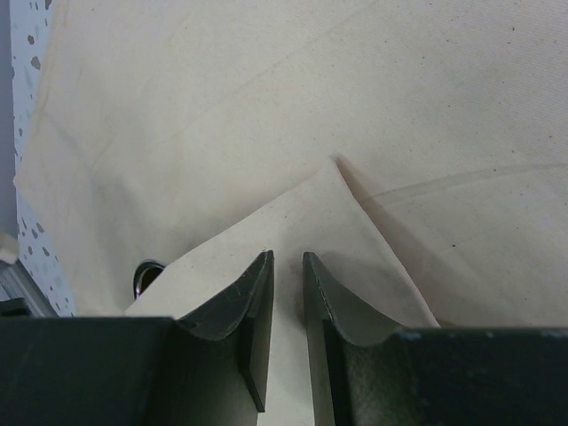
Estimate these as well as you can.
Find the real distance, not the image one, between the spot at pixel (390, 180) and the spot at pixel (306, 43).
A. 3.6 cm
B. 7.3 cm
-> B
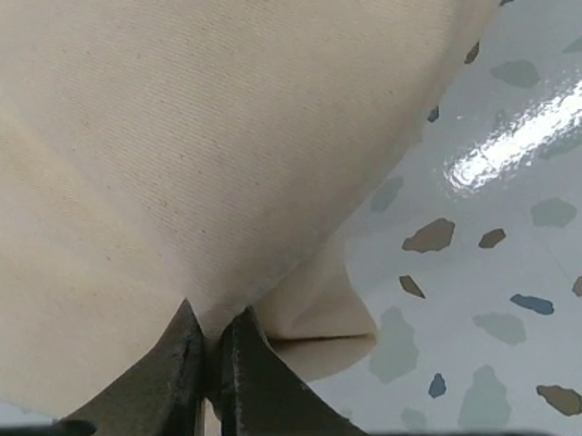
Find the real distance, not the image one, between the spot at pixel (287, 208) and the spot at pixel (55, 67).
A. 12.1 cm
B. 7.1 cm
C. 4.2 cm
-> B
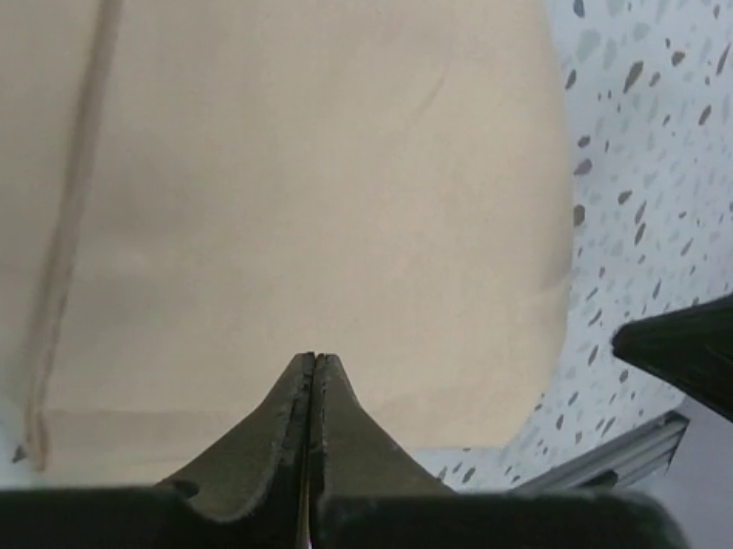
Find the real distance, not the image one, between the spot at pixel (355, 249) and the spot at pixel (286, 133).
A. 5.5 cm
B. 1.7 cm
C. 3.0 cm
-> A
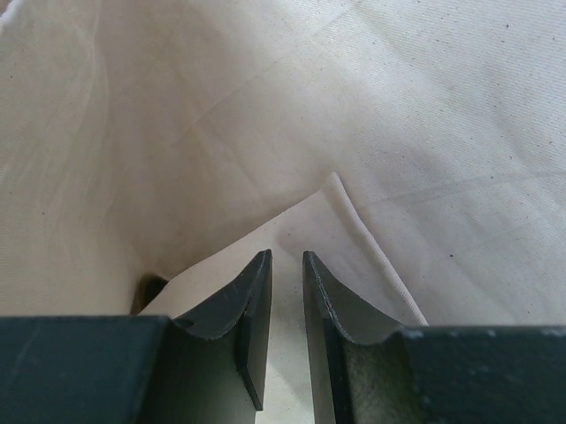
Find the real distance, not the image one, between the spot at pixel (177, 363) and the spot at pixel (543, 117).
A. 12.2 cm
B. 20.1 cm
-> A
